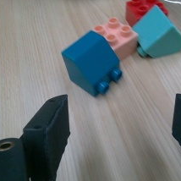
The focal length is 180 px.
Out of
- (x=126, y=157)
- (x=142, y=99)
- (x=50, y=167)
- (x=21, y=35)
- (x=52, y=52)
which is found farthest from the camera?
(x=21, y=35)

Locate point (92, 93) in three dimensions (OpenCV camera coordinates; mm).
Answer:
(2, 2, 141)

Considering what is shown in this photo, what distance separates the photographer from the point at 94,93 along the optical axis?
0.140 m

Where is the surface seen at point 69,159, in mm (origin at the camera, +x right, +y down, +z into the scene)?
(-13, 45, 120)

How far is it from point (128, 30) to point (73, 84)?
63 mm

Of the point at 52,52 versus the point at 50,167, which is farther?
the point at 52,52

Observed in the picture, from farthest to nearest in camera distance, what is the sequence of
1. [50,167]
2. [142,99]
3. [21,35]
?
[21,35]
[142,99]
[50,167]

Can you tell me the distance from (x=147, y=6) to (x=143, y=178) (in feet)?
0.484

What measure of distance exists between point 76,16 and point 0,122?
0.448 feet

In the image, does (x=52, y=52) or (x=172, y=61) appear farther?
(x=52, y=52)

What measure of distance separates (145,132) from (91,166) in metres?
0.042

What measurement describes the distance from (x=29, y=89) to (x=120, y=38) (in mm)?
86

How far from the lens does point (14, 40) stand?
19.9 centimetres

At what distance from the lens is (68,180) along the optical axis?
11.3 cm

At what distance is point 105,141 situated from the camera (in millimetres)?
123

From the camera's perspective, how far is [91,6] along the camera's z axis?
0.219 m

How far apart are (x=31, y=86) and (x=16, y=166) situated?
0.111 meters

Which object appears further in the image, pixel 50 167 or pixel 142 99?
pixel 142 99

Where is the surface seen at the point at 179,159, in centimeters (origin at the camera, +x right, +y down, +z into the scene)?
(5.6, 4.3, 11.0)

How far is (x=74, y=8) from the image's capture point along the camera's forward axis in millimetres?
219

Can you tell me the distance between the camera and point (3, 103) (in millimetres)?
153

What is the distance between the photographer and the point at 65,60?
0.448 ft

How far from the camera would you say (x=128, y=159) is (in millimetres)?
115
